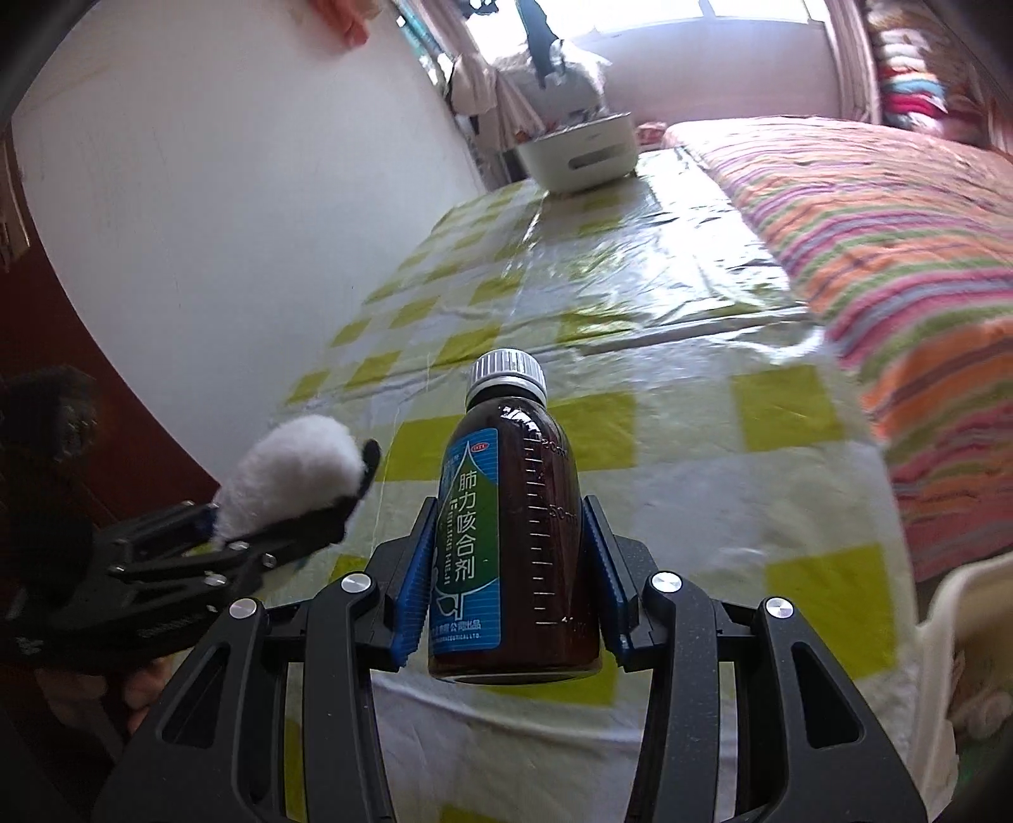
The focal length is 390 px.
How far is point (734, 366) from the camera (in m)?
0.199
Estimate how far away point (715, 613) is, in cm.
6.2
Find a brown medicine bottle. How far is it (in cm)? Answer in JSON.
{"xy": [516, 539], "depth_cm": 8.6}
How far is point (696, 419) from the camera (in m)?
0.186
